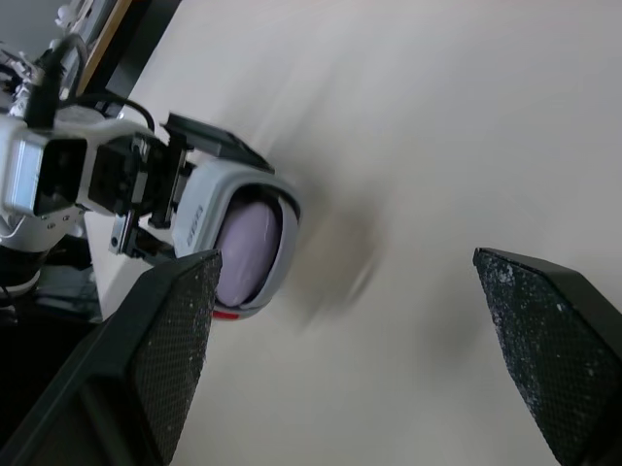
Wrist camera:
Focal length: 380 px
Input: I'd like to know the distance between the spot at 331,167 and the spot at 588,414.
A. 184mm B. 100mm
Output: A. 184mm
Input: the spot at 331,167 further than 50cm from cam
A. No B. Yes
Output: A. No
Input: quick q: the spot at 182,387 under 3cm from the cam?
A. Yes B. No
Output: B. No
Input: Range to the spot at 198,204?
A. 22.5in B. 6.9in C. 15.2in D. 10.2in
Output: B. 6.9in
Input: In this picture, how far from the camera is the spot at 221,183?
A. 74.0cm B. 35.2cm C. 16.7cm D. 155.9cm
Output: C. 16.7cm
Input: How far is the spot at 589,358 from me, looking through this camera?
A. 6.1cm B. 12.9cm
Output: A. 6.1cm
